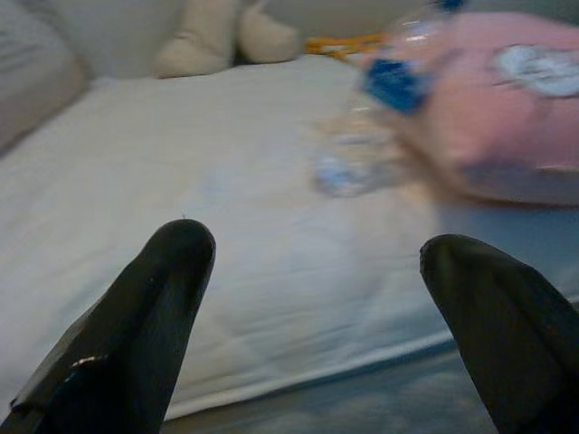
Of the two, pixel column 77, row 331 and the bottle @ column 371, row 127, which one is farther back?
the bottle @ column 371, row 127
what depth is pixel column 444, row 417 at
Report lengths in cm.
33.5 centimetres
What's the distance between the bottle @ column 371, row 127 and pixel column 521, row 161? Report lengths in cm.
14.2 centimetres
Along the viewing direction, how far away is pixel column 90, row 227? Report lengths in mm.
359 millimetres
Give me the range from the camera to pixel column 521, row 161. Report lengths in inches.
10.3 inches
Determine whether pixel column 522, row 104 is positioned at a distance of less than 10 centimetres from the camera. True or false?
false
